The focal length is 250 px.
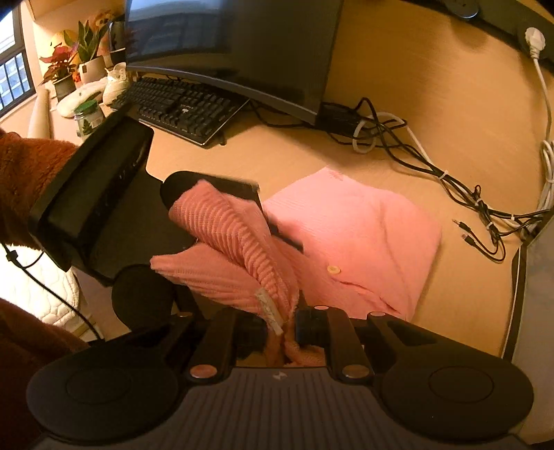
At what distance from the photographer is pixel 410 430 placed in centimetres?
3.4

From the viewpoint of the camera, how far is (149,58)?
18.91 inches

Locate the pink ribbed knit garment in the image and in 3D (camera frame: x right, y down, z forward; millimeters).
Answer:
[350, 239], at (79, 8, 291)

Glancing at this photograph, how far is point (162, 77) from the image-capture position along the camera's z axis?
0.534 m

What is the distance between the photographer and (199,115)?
433 mm

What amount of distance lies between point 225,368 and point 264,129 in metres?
0.471

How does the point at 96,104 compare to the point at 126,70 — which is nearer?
the point at 96,104

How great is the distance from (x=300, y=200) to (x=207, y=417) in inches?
12.07

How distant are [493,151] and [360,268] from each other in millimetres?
324

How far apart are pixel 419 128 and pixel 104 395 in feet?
1.684

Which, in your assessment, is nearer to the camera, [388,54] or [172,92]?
[388,54]

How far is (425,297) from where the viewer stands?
27.2 cm

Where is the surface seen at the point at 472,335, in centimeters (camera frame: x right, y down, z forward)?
(23.6, 12.8, 23.7)

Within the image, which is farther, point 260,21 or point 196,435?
point 260,21

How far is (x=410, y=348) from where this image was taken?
0.061 metres

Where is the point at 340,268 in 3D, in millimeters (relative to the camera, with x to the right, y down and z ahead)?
(63, 38, 269)

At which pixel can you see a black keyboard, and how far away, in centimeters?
[180,107], 45.5 centimeters

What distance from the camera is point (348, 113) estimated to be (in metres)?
0.457

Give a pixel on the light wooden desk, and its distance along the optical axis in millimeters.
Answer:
(277, 163), 401 millimeters

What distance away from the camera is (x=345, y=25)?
36.3cm
